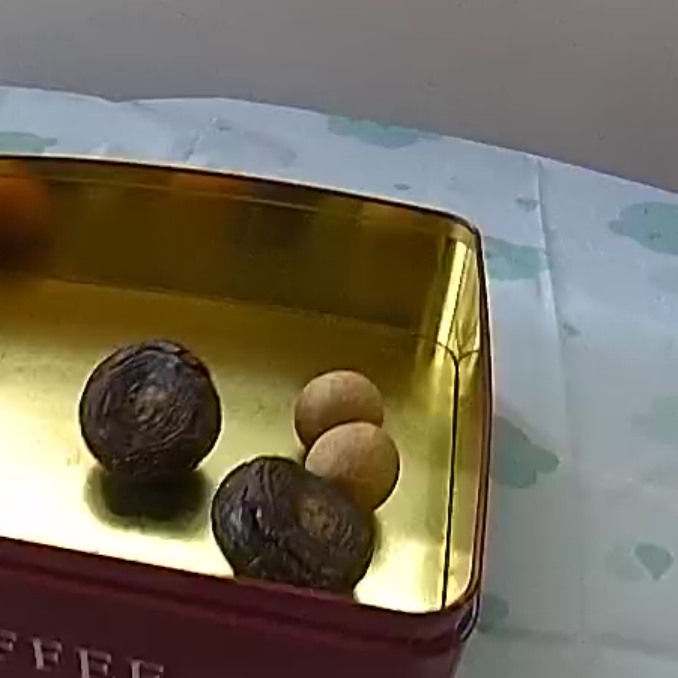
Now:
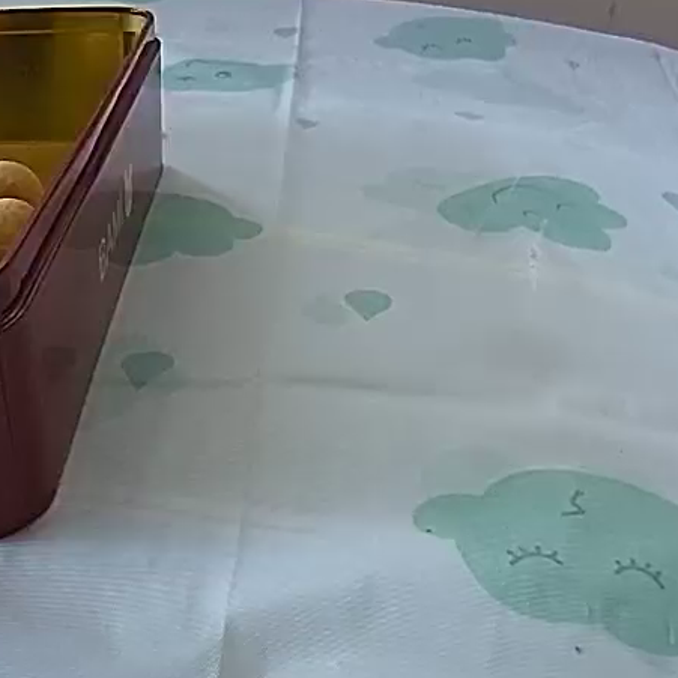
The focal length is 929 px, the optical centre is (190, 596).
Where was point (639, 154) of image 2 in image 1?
out of view
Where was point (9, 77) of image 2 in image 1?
[320, 254]
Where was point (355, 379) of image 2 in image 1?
[653, 643]
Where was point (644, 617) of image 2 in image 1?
out of view
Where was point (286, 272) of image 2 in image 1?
[585, 517]
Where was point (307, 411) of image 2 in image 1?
[620, 673]
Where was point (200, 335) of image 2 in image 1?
[526, 582]
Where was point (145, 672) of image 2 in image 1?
out of view
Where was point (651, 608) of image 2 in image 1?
out of view
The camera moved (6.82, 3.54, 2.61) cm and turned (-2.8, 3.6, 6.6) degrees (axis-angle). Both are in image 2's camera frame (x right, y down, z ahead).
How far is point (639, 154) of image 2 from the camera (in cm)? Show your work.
Match in image 1: out of view, so can't triangulate
Depth ≈ 29.2 cm
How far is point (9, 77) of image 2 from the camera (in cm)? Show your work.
Match in image 1: (320, 254)
Lens distortion: too large to triangulate
Depth ≈ 25.8 cm
